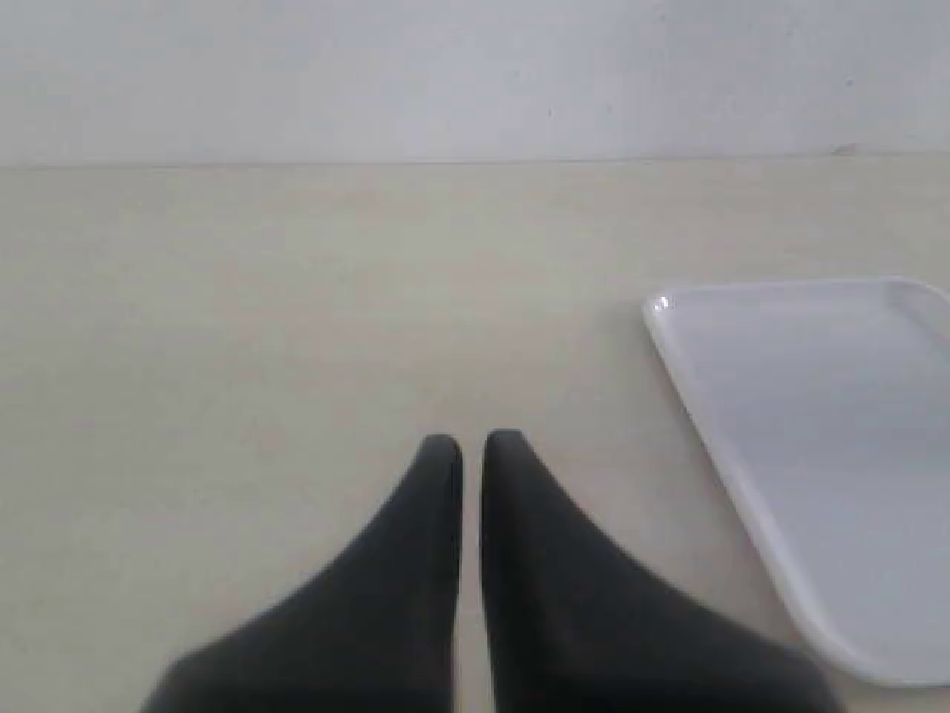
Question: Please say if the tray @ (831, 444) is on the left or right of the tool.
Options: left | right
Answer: right

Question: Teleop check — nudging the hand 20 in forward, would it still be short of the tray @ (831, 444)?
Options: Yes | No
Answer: No

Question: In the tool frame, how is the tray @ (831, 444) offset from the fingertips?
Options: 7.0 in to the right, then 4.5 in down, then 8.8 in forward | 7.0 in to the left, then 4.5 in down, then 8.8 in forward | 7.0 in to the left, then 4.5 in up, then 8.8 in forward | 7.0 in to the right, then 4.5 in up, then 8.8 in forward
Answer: 7.0 in to the right, then 4.5 in down, then 8.8 in forward

